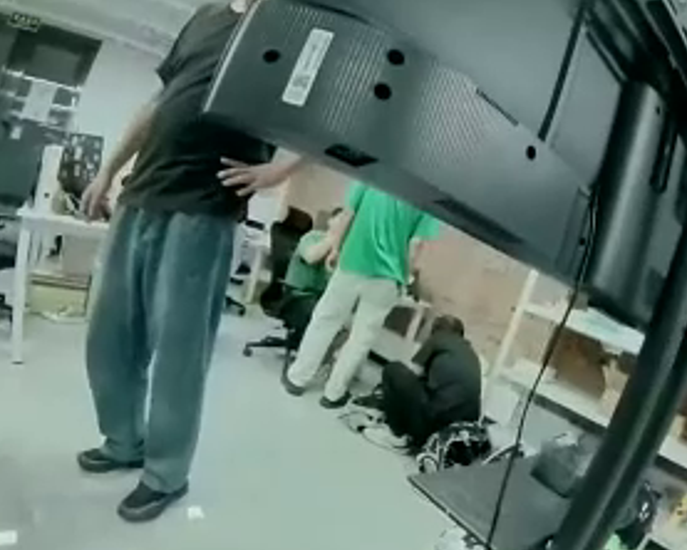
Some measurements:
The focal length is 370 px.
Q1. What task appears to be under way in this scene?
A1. No clear task is evident.

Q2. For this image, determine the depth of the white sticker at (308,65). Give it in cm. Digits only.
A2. 27.8

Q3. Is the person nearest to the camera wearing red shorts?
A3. No, long blue trousers.

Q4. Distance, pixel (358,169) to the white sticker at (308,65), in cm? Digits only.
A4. 8.8

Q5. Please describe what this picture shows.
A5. The picture shows a tilted view of an indoor workspace with several people, tables, shelves and office chairs, partly blocked by the back of a large black screen-like device on a stand.

